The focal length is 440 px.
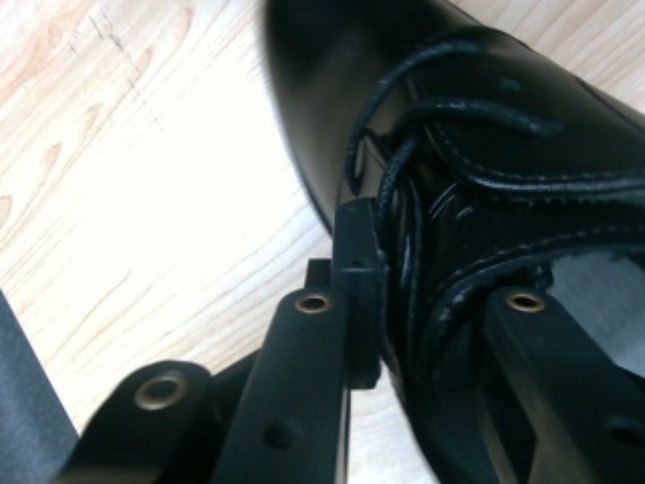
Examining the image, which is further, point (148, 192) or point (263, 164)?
point (148, 192)

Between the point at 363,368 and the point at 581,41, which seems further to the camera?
the point at 581,41

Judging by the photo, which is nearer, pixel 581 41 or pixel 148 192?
pixel 581 41

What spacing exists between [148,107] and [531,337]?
252mm

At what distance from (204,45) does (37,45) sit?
12.0 centimetres

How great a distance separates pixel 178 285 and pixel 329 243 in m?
0.092

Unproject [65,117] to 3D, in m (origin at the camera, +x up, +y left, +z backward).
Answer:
(0.076, 0.156, -0.281)

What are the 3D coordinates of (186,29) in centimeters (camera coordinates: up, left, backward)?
(11.9, 7.6, -25.2)

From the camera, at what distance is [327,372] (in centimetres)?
6.3

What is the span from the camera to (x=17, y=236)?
0.294m

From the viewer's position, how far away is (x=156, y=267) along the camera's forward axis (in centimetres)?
25.8

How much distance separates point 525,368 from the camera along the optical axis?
6.1cm

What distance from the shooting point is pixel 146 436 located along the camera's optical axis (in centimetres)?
5.6

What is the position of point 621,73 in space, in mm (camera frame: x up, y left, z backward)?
(73, -129, -177)

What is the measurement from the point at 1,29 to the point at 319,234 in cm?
25.3

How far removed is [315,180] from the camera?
21.0 cm

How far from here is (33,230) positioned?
11.39 inches

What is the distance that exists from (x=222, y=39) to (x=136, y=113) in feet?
0.221

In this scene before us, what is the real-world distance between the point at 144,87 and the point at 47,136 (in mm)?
75

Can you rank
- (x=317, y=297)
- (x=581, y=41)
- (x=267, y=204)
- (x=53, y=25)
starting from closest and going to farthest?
(x=317, y=297), (x=581, y=41), (x=267, y=204), (x=53, y=25)

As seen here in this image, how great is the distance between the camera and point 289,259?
0.229 m

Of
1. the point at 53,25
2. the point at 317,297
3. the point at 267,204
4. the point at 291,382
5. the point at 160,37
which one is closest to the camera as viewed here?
the point at 291,382

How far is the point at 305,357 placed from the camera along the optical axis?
6.6 cm
